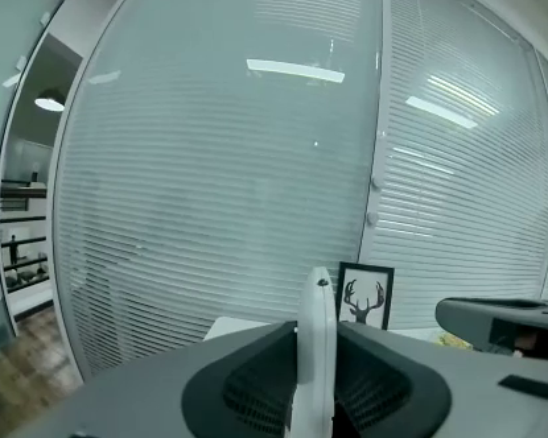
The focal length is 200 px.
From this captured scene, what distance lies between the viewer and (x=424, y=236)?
47.2 cm

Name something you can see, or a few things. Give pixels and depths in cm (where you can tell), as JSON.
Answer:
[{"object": "blinded glass wall", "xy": [280, 147]}, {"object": "remote", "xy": [314, 370], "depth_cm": 7.9}]

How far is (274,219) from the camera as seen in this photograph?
0.51 metres

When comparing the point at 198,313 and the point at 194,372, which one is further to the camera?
the point at 198,313

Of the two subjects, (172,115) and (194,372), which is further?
(172,115)

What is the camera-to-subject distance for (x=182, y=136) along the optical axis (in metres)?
0.52

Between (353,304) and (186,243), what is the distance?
0.47 m

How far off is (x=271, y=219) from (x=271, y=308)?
9.49 inches

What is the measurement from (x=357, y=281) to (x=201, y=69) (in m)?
0.74

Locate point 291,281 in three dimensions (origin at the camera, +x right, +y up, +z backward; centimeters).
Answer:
(4.3, -16.7, -51.4)

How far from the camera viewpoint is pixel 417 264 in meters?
0.48

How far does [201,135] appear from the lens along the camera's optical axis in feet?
1.69

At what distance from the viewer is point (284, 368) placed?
83 mm

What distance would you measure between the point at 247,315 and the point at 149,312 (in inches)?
12.30

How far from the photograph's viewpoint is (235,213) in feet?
1.70

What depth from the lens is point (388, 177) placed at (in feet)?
1.56

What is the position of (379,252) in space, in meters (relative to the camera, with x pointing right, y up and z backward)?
(0.284, -0.093, -0.485)
